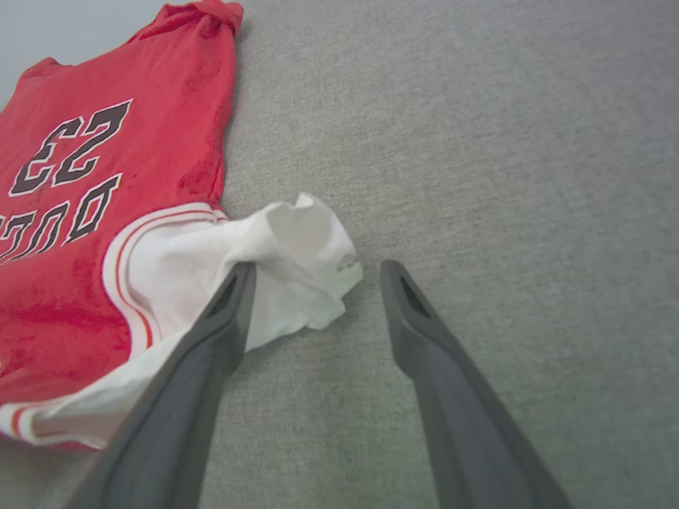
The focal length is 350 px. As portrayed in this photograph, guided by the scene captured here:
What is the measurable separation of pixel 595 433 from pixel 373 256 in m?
0.092

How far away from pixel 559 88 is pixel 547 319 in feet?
0.373

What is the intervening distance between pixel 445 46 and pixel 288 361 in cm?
19.1

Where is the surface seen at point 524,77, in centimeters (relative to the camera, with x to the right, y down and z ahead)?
(9.1, -8.8, 17.3)

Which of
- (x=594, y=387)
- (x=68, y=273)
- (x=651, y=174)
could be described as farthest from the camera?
(x=68, y=273)

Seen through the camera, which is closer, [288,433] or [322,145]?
[288,433]

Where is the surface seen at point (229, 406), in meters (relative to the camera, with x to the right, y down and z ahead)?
(-0.044, 0.061, 0.136)

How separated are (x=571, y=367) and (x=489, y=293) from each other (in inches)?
1.33

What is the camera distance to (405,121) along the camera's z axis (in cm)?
17.7

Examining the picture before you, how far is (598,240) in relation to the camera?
0.130 meters

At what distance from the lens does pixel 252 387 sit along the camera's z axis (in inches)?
5.37

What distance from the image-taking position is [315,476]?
11.9 cm

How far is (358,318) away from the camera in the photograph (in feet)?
0.451

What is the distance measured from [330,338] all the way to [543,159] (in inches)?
4.59

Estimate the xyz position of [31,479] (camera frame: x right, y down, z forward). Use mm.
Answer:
(-144, 106, 145)

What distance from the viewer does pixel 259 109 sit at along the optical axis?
208mm

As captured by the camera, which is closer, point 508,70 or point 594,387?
point 594,387

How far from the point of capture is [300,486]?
118 millimetres

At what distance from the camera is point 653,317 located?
0.380ft

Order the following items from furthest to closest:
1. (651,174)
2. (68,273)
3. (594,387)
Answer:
(68,273) > (651,174) > (594,387)

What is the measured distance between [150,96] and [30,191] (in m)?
0.112

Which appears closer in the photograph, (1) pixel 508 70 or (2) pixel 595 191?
(2) pixel 595 191

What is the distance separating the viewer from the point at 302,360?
5.35 inches
